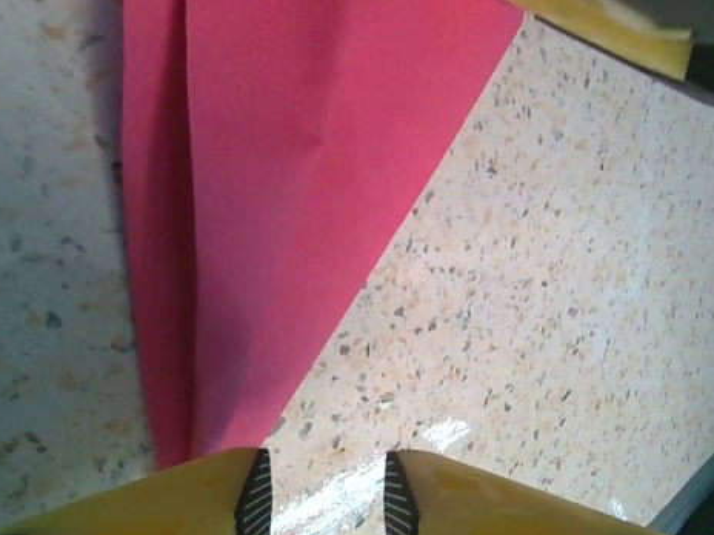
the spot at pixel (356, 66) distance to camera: 4 inches
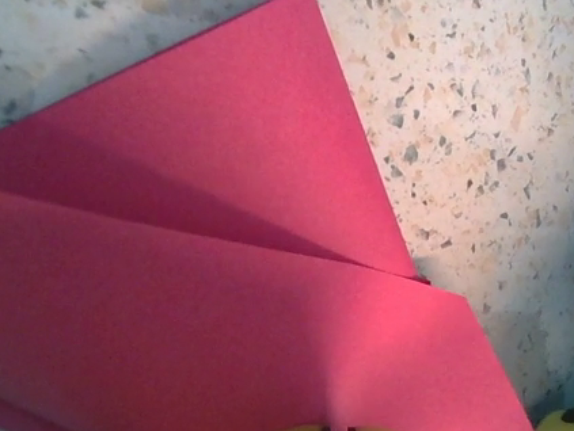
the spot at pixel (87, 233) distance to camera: 3 inches
